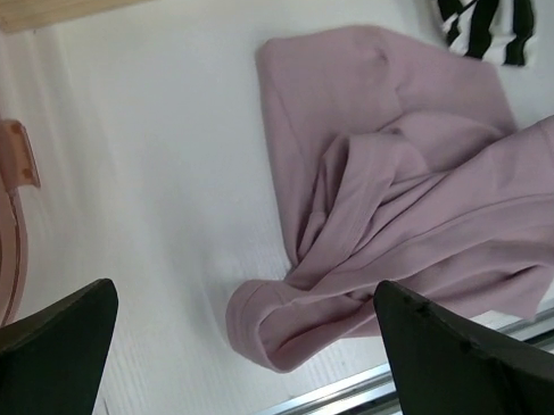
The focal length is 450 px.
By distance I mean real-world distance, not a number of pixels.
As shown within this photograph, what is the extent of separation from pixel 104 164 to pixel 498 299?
0.325m

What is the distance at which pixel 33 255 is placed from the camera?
0.323 m

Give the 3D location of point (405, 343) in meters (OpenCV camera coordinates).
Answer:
(0.037, 0.039, 0.127)

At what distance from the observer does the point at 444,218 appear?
1.114 ft

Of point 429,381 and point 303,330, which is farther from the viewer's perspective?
point 303,330

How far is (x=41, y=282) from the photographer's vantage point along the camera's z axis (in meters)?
0.322

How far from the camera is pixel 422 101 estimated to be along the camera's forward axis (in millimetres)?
391

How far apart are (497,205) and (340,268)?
13.0 centimetres

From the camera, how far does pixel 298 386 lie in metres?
0.342

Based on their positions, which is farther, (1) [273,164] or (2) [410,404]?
(1) [273,164]

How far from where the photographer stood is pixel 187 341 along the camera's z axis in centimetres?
33.3

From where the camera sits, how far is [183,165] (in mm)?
352

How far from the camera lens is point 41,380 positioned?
3.66 inches

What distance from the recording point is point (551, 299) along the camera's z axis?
0.388m

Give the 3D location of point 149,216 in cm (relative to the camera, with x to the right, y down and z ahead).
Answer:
(-9.9, 0.7, 34.2)

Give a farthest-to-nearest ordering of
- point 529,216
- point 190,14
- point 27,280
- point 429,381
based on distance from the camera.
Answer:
point 190,14
point 529,216
point 27,280
point 429,381

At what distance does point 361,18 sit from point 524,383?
37.6cm

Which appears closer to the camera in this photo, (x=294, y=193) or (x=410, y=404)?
(x=410, y=404)

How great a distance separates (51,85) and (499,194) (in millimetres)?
357

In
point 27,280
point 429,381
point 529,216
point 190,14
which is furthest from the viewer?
point 190,14

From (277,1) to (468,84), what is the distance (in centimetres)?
18.0

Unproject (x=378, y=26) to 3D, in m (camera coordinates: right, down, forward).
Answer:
(0.086, -0.155, 0.394)

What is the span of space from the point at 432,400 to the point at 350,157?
0.242 m
